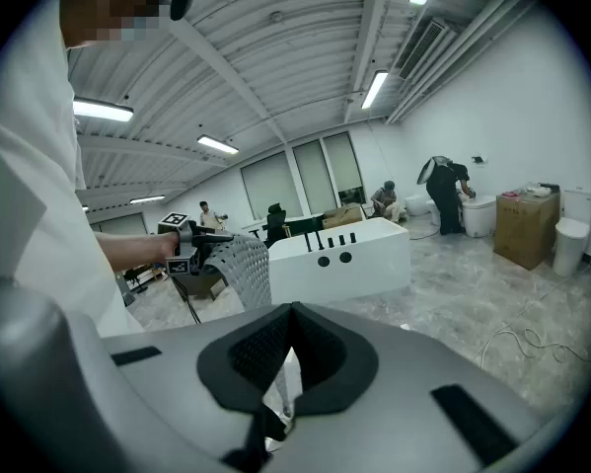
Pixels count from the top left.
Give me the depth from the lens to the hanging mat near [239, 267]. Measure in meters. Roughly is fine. About 0.35 meters.
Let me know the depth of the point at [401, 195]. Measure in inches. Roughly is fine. About 138 inches.
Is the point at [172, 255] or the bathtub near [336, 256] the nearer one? The point at [172, 255].
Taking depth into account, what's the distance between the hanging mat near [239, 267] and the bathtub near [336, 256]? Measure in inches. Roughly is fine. About 41 inches.
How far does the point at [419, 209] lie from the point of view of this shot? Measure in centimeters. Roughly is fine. About 282 centimeters.
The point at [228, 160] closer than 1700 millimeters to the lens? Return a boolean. False
